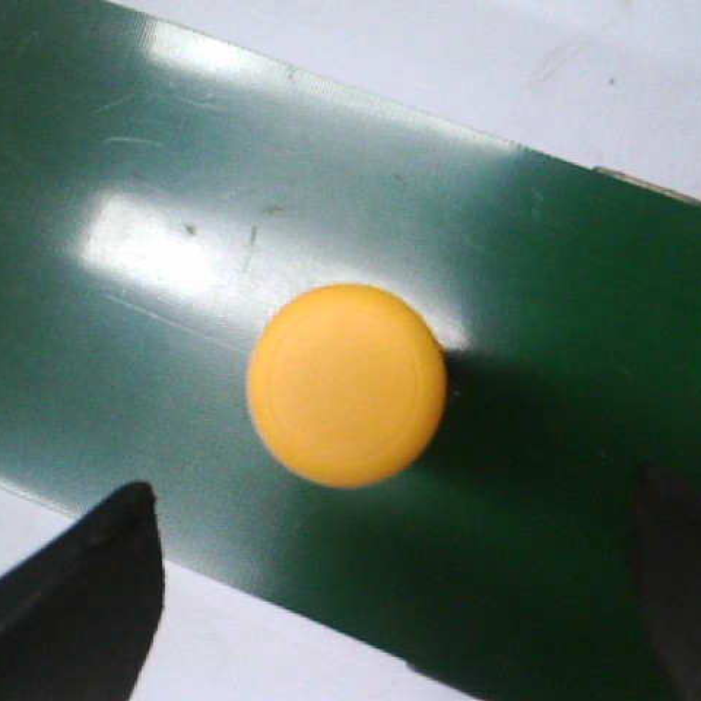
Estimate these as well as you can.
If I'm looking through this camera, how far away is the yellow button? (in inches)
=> 4.8
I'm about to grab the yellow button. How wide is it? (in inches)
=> 1.4
